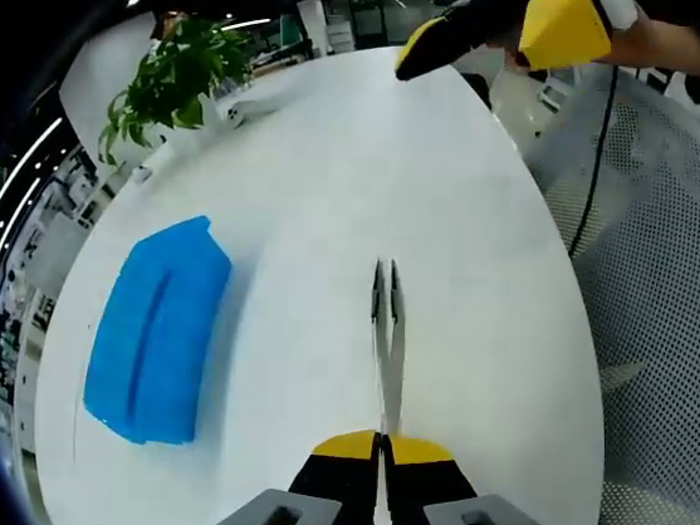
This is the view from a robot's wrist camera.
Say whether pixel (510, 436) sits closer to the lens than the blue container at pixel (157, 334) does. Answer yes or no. Yes
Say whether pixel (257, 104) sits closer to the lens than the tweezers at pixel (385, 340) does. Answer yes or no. No
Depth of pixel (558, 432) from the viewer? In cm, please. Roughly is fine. 9 cm
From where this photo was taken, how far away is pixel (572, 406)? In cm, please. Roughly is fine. 9 cm
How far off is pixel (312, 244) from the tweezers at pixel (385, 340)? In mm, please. 101 mm
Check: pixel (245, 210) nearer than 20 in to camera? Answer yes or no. Yes
